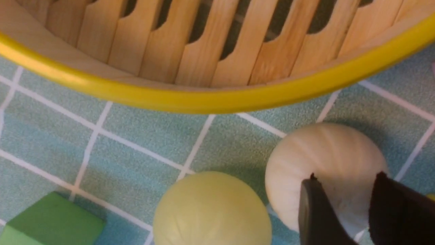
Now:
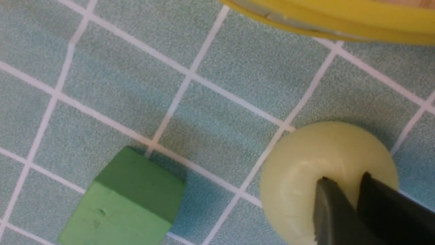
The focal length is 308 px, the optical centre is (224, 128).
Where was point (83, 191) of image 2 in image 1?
hidden
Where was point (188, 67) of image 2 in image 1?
[95, 123]
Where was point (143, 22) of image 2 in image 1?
[56, 89]
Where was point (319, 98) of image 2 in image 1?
[209, 144]
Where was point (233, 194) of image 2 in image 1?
[148, 231]
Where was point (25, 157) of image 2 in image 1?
out of view
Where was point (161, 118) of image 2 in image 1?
[79, 166]
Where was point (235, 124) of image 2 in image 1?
[141, 169]
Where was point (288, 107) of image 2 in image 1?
[184, 153]
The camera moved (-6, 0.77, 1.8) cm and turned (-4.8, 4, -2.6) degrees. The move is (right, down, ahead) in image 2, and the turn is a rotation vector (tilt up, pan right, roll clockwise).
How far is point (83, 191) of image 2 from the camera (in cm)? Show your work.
Match in image 1: hidden, so can't triangulate
Depth by eye: about 15.5 cm
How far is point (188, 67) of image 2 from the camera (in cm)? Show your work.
Match in image 1: (95, 123)
Lens distortion: small
Corrected for the turn = (95, 123) rotated by (4.8, -4, 2.6) degrees = (69, 90)
Parallax in x = 69 - 188 = -119 px
Pixels from centre = 69 - 224 = -155 px
Depth = (focal length * move right - pixels from centre * move ahead) / parallax = (308 * (-6) - (-155) * 1.8) / (-119) = (-1848 - (-279)) / (-119) = -1569 / (-119) = 13.2 cm
